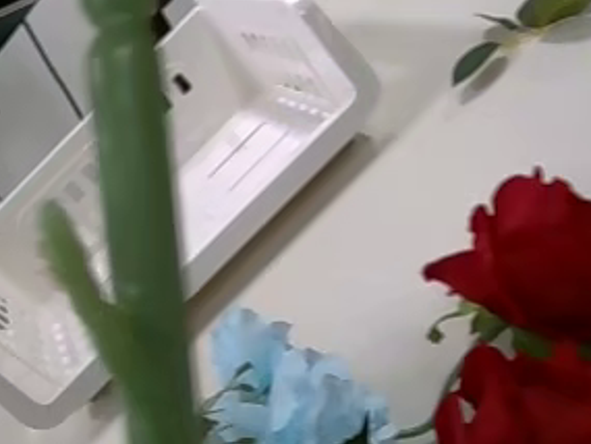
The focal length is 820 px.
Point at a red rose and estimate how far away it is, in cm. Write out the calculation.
Pixel: (538, 254)
Edges: (515, 327), (585, 200)
Size in the image = √((585 − 515)² + (327 − 200)²) = 145 px
Physical size ≈ 5.8 cm
Depth = focal length × physical size / size in the image = 820 × 5.8 / 145 = 32.8 cm
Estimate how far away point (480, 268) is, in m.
0.341
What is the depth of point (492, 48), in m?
0.559
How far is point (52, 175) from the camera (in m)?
0.801
